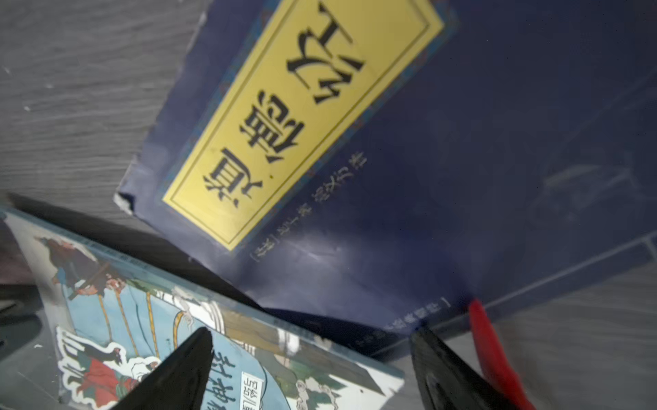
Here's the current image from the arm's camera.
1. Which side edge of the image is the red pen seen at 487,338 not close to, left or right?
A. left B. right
A. left
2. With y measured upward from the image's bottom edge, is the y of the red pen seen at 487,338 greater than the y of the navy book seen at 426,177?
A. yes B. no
B. no
